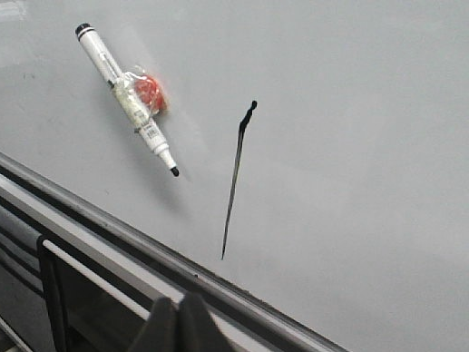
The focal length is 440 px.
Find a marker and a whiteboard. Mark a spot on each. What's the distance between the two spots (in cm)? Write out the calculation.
Marker: pixel (121, 82), depth ~ 33.0 cm
Whiteboard: pixel (348, 230), depth ~ 26.5 cm
Difference across the image ~ 17.9 cm
Depth difference = 33.0 - 26.5 = 6.5 cm
Total distance = sqrt(difference across the image**2 + depth difference**2) = sqrt(17.9**2 + 6.5**2) = 19.0 cm
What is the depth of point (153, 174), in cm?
37.7
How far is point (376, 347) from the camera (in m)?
0.282
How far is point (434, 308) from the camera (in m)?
0.245
